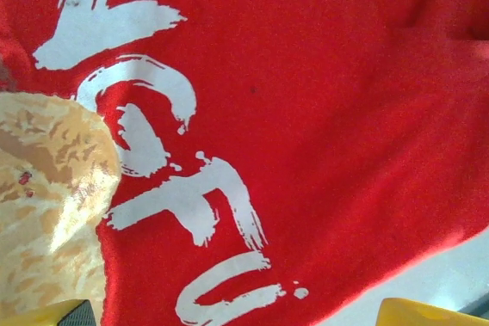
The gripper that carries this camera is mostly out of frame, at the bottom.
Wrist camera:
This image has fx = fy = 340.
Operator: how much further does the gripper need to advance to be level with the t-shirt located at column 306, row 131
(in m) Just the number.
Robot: 0.091
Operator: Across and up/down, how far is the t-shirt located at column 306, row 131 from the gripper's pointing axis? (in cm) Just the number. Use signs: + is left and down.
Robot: (-3.5, -2.7)
